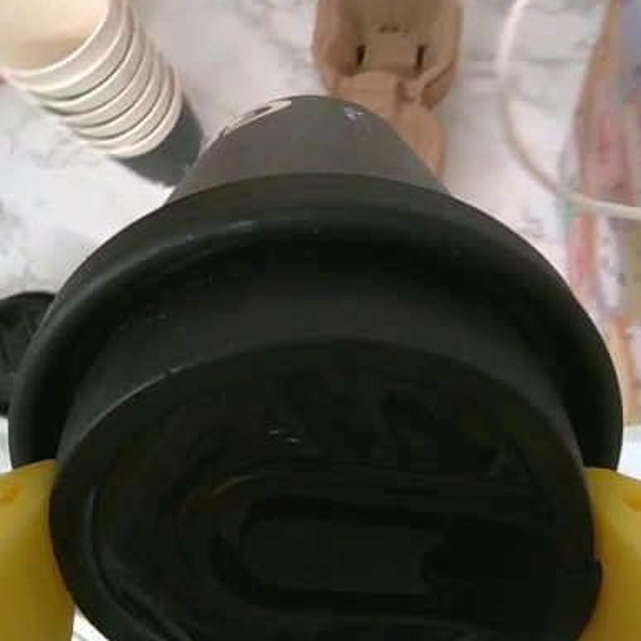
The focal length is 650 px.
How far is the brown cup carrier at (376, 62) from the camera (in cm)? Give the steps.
Actual span ≈ 10.3 cm
Opposite edges: (314, 54), (452, 73)
Span in the image = √((452 - 314)² + (73 - 54)²) = 139 px
Depth = focal length · actual span / span in the image = 650 · 10.3 / 139 = 48.2 cm
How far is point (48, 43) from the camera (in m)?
0.426
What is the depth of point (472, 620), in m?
0.085
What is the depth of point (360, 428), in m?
0.074
